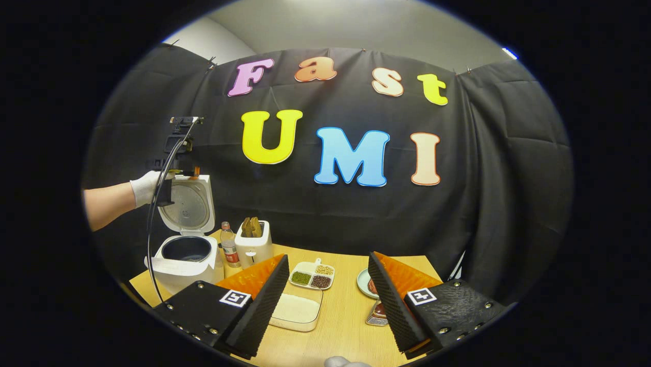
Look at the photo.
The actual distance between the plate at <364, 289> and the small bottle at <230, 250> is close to 19.8 inches.
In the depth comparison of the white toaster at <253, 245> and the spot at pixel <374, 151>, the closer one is the white toaster at <253, 245>.
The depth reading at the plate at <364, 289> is 17.4 inches.
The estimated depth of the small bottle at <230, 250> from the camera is 19.3 inches.
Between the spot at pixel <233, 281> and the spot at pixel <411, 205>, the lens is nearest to the spot at pixel <233, 281>.
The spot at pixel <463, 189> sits 26.9 inches from the camera.
